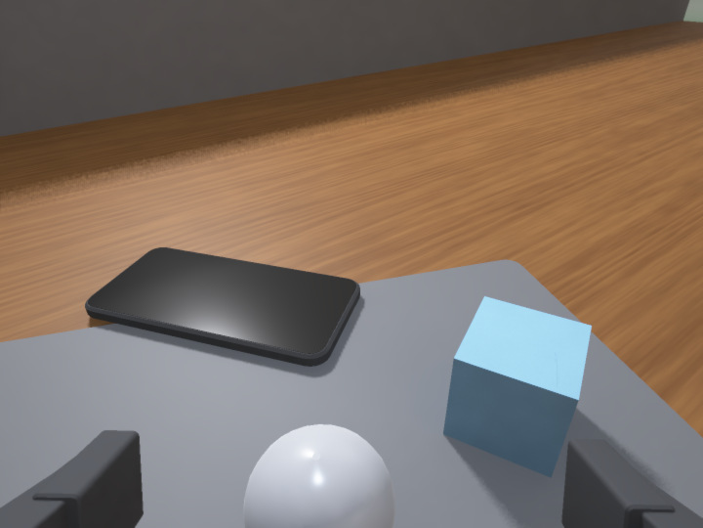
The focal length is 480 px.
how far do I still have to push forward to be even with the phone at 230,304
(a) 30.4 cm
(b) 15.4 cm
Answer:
b
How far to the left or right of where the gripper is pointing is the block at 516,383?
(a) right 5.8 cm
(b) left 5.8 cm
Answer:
a
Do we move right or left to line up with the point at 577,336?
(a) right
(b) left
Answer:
a
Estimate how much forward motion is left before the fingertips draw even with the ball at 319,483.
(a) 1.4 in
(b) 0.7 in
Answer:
b
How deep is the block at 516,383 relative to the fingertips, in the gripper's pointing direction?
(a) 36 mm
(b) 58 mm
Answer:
b
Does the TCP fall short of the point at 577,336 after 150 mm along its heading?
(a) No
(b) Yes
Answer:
a
